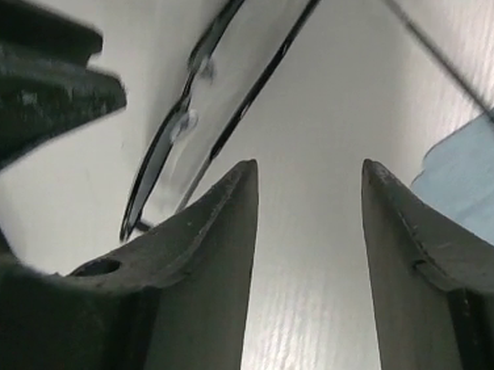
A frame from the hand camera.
The sunglasses located at (202, 64) lies to the gripper's left.
From the lens, the sunglasses located at (202, 64) is about 8.5 inches away.
